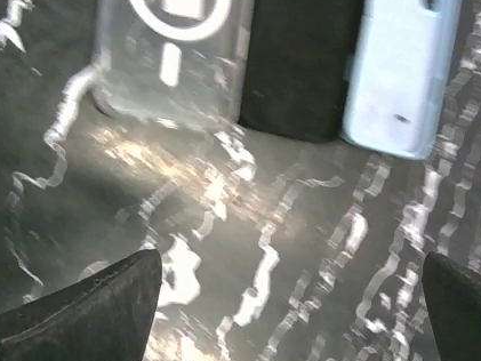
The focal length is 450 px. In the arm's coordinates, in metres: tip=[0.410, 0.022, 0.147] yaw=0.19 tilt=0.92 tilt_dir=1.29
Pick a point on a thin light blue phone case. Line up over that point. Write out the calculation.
Thin light blue phone case: at (402, 38)
Going straight down, the gripper lands at: (179, 221)
Error right in the picture ≈ 0.158 m
Error up in the picture ≈ 0.124 m
Picture right, in the arm's axes = (cos(yaw), sin(yaw)) = (cos(0.19), sin(0.19)) = (0.982, 0.189)
Picture up, in the arm's axes = (-sin(yaw), cos(yaw)) = (-0.189, 0.982)
Move = error right × picture right + error up × picture up = 0.158 × (0.982, 0.189) + 0.124 × (-0.189, 0.982) = (0.132, 0.152) m
New position = tip + move = (0.410, 0.022) + (0.132, 0.152) = (0.542, 0.174) m
Length of the move = √(0.132² + 0.152²) = 0.201 m
Lined up before moving (within 0.02 m)? 0.201 ≥ 0.02, so no
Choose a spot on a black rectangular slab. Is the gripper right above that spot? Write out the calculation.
Black rectangular slab: at (301, 33)
Going straight down, the gripper lands at: (179, 221)
Error right in the picture ≈ 0.075 m
Error up in the picture ≈ 0.115 m
Picture right, in the arm's axes = (cos(yaw), sin(yaw)) = (cos(0.19), sin(0.19)) = (0.982, 0.189)
Picture up, in the arm's axes = (-sin(yaw), cos(yaw)) = (-0.189, 0.982)
Move = error right × picture right + error up × picture up = 0.075 × (0.982, 0.189) + 0.115 × (-0.189, 0.982) = (0.052, 0.127) m
New position = tip + move = (0.410, 0.022) + (0.052, 0.127) = (0.462, 0.149) m
Length of the move = √(0.052² + 0.127²) = 0.137 m
Lined up (within 0.02 m)? 0.137 ≥ 0.02, so no
